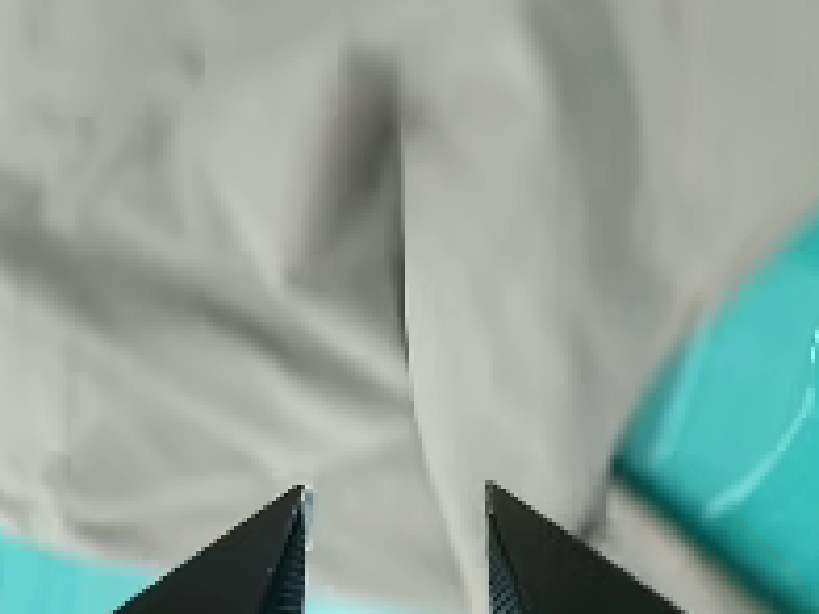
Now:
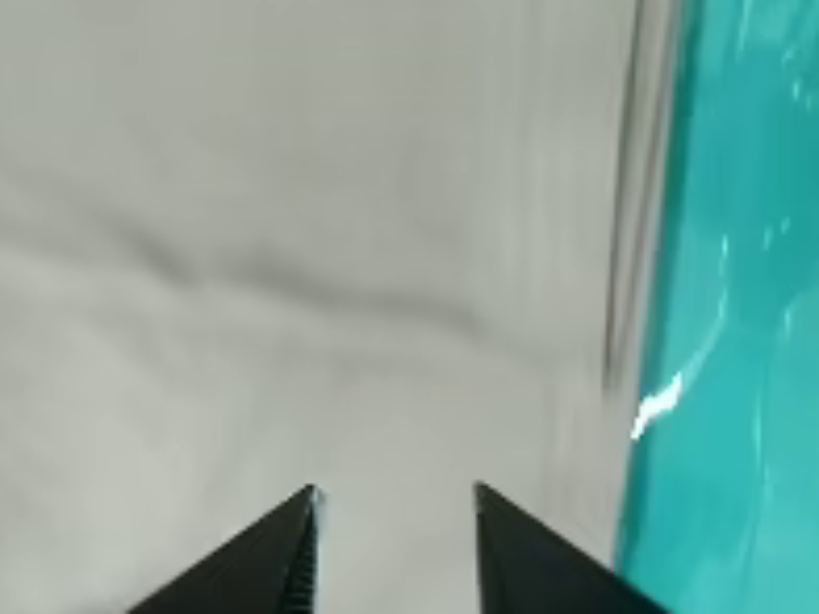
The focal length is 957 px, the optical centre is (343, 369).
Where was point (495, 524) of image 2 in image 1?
on the gripper
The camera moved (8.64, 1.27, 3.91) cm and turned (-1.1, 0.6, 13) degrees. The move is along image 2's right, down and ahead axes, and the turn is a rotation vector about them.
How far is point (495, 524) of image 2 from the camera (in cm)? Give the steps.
In image 1: it moves with the camera, so can't triangulate
Depth by eye ≈ 15.4 cm
